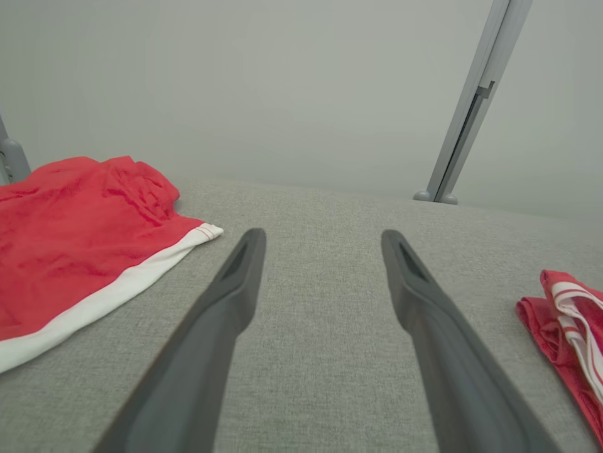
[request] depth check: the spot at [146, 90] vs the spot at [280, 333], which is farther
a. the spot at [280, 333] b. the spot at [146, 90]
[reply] b
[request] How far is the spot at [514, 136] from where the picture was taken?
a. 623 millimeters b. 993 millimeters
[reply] a
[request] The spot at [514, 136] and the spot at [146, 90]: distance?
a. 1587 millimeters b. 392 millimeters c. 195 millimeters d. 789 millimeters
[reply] d
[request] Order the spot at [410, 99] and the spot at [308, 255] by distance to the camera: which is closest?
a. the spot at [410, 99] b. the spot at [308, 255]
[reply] b
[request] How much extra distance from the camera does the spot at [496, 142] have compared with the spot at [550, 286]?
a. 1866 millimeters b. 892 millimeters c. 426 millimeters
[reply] c
